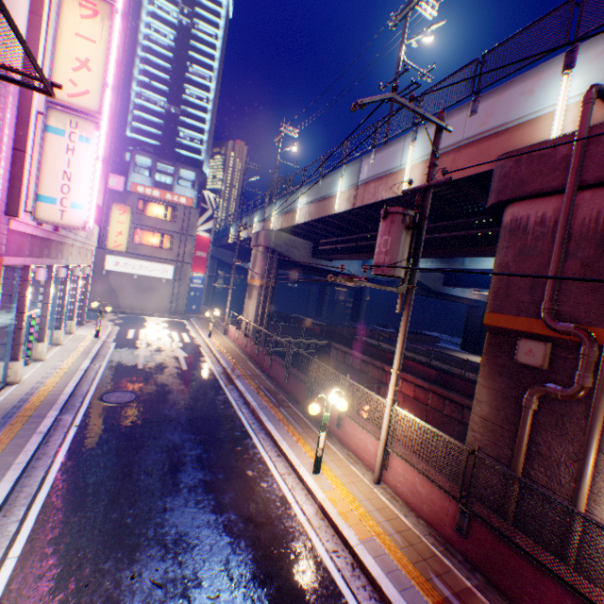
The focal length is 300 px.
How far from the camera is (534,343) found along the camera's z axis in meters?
6.68

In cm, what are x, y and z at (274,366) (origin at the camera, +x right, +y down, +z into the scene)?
(-147, 342, 1597)

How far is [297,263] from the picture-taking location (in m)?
26.1

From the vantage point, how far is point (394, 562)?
5820mm

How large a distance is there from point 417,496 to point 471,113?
37.3ft

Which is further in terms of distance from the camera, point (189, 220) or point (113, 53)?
point (189, 220)

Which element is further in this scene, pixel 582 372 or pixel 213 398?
pixel 213 398

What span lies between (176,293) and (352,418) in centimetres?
2817

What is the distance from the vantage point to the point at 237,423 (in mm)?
10867

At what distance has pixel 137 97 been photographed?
52.5 metres

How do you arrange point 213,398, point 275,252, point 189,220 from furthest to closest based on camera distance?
1. point 189,220
2. point 275,252
3. point 213,398

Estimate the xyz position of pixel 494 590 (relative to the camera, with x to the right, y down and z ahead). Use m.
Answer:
(3.53, 5.28, 5.53)

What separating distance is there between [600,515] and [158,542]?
27.1 feet

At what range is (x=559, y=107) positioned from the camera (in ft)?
24.5

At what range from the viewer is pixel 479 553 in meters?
5.91

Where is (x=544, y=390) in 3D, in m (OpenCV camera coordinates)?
(5.05, 1.84, 6.30)

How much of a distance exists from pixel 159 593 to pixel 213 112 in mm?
68957

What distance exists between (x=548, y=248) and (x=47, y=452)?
1302 centimetres

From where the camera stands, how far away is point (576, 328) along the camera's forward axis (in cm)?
597

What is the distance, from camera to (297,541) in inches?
245

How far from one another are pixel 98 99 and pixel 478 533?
14.9 m

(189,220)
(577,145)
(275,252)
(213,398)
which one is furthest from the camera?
(189,220)

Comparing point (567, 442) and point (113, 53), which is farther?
point (113, 53)
